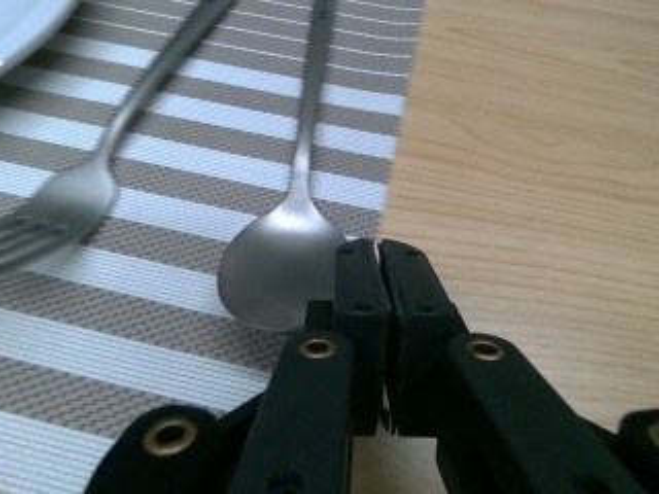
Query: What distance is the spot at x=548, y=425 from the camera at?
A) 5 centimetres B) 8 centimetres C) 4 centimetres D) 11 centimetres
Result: A) 5 centimetres
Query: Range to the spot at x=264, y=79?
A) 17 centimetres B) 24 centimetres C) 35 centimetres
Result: A) 17 centimetres
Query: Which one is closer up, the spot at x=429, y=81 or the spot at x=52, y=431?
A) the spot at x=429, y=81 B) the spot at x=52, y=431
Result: B) the spot at x=52, y=431
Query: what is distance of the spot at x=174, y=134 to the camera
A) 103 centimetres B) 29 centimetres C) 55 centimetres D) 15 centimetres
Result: D) 15 centimetres
